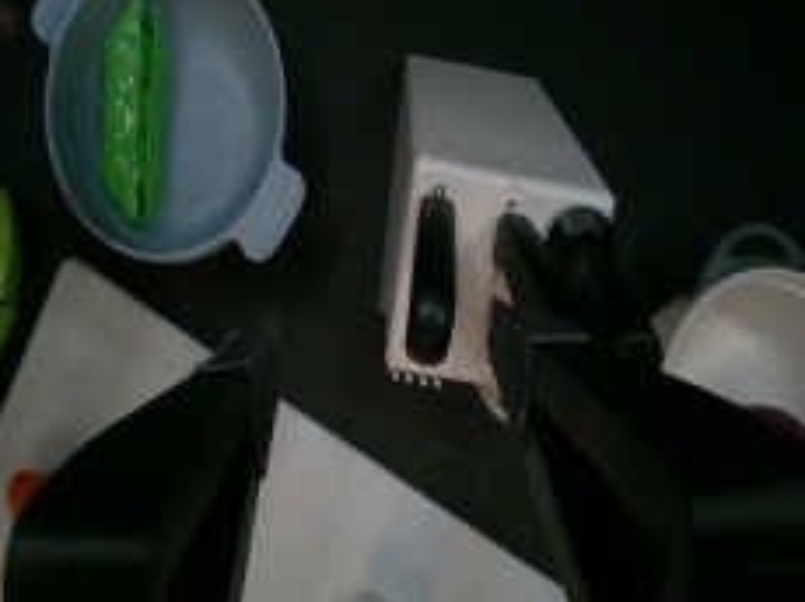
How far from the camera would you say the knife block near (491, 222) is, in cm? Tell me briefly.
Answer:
Along the camera's viewing axis, the knife block near (491, 222) is 19.5 centimeters out.
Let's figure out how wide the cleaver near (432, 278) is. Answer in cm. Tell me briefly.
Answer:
In reality, the cleaver near (432, 278) is 1.1 centimeters wide.
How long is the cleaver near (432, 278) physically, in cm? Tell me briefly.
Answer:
Along its longest axis, the cleaver near (432, 278) measures 5.4 centimeters.
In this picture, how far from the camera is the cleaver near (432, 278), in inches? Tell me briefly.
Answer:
Relative to the camera, the cleaver near (432, 278) sits at a depth of 6.1 inches.
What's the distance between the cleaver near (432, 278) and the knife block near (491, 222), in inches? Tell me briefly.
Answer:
The Euclidean distance from the cleaver near (432, 278) to the knife block near (491, 222) measures 2.0 inches.
